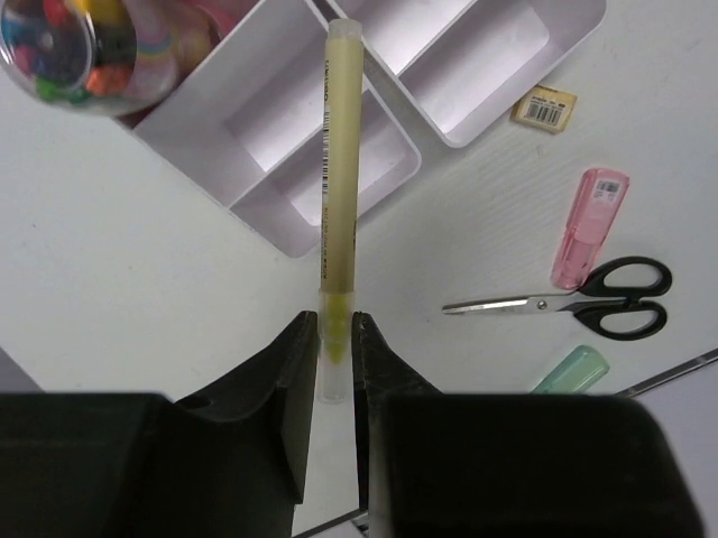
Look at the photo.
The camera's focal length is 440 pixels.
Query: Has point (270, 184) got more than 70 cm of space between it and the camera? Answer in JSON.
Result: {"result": false}
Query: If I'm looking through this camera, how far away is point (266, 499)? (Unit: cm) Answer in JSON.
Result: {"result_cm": 6.8}
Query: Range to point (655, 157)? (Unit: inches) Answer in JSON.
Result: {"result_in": 11.2}
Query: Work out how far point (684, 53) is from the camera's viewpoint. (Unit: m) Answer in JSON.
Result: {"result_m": 0.265}
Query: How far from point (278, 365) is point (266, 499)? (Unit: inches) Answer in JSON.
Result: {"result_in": 1.2}
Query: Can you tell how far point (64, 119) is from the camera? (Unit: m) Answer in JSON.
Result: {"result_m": 0.308}
